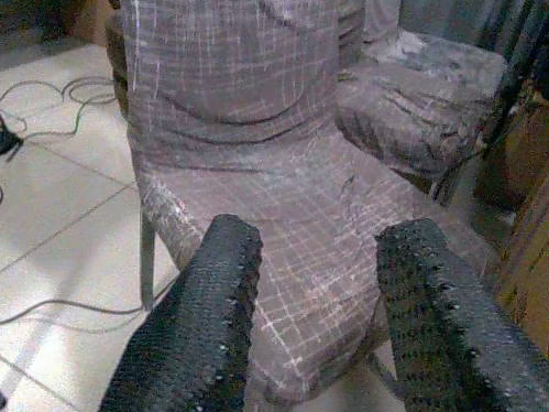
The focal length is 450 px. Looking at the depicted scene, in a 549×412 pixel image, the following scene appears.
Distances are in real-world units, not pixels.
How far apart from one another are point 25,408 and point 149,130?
537 millimetres

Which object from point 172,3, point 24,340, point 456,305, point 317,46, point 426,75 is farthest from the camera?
point 426,75

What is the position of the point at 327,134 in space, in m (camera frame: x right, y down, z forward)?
(0.098, -0.131, 0.817)

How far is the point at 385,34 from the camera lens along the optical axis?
1.286 metres

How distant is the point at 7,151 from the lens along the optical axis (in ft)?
4.446

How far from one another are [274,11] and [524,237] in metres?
0.696

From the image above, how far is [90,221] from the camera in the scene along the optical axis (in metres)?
1.144

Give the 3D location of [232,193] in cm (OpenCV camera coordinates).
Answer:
(-6.1, -1.9, 65.9)

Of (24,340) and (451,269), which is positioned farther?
(24,340)

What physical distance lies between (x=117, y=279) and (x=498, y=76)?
110.5 centimetres

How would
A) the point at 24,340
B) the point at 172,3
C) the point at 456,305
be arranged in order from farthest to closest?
the point at 24,340, the point at 172,3, the point at 456,305

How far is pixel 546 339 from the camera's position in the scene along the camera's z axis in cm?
54.2

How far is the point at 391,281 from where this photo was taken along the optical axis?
0.318ft

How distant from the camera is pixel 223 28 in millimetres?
671

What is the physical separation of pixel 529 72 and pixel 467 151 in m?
0.644

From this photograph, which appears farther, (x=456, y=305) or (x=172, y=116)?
(x=172, y=116)

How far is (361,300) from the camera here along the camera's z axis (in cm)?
51.5

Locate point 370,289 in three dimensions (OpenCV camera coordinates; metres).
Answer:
(0.114, 0.098, 0.528)

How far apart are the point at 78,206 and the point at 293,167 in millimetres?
709

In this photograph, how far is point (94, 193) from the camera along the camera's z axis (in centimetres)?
123.1

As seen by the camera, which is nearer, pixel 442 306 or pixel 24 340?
pixel 442 306

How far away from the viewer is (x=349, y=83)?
40.30 inches

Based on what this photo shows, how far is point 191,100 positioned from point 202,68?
5.1cm
